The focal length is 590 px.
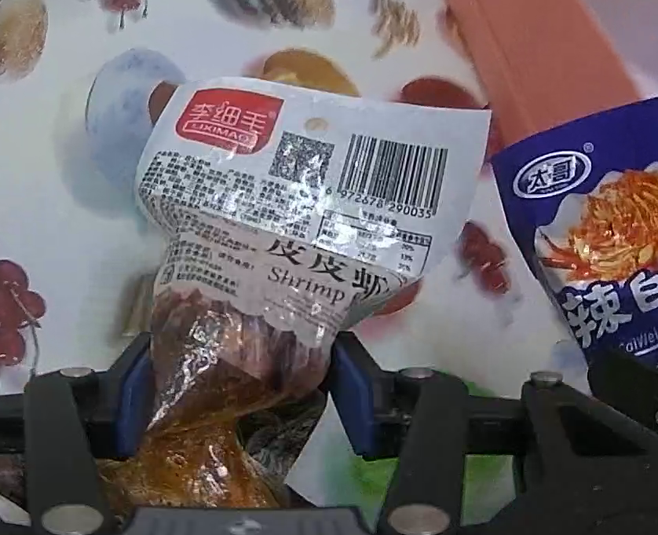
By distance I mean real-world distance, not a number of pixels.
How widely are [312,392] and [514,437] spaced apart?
58 millimetres

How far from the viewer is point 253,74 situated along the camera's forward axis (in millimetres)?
357

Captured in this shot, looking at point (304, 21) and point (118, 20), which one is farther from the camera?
point (304, 21)

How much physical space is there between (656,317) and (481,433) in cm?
12.4

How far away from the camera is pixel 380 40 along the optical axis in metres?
0.43

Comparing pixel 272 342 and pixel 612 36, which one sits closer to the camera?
pixel 272 342

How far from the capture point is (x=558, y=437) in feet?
0.28

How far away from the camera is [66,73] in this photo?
0.30 m

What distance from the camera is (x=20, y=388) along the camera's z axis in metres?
0.20

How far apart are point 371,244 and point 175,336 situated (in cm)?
6.0

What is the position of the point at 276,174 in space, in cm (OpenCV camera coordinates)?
(-1.6, -2.8, 17.6)

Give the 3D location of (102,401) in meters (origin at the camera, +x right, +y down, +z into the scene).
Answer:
(-0.041, 0.025, 0.100)

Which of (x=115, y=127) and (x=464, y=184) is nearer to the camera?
(x=464, y=184)

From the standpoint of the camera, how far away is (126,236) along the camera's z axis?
10.33 inches

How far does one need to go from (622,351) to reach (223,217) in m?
0.14

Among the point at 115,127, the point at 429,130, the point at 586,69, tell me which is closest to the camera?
the point at 429,130

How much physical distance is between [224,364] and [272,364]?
1.1cm

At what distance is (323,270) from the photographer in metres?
0.16

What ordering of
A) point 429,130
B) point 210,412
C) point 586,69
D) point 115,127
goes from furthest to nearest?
point 586,69 > point 115,127 > point 429,130 > point 210,412

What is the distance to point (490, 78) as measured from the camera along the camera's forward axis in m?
0.43

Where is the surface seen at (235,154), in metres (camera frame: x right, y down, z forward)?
(-0.029, -0.035, 0.180)

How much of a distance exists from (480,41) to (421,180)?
0.33 metres

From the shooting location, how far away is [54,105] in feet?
0.94
